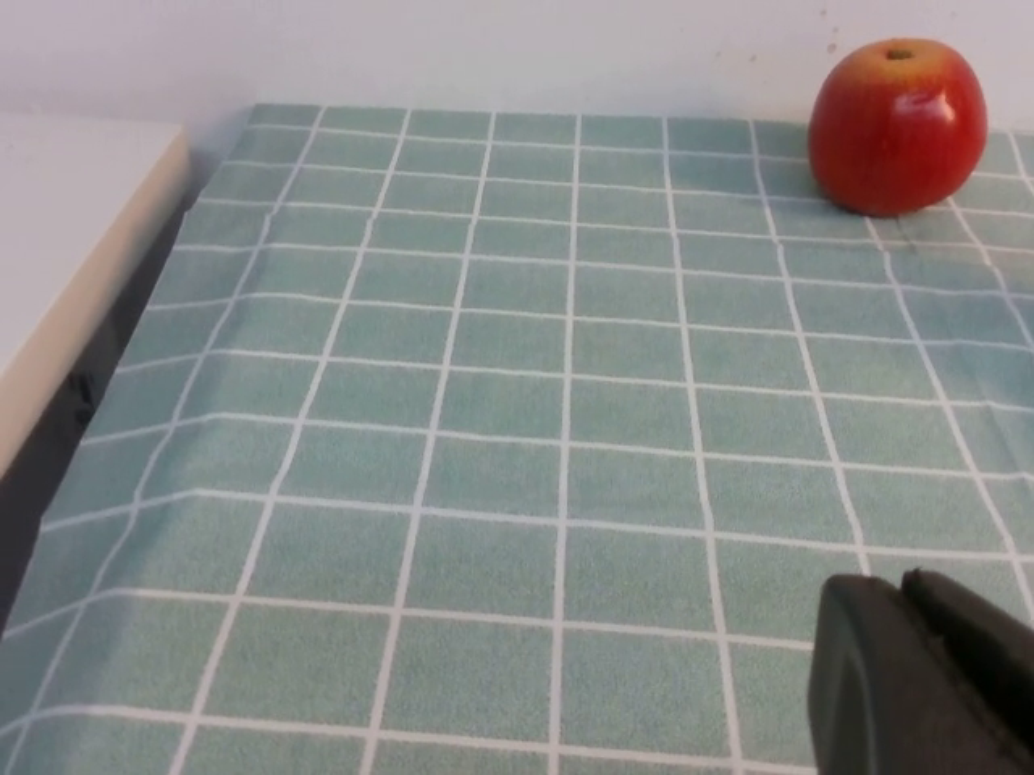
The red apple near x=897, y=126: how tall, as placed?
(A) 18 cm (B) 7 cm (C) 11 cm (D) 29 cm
B
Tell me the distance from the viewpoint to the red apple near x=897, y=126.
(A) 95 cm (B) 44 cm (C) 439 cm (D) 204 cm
B
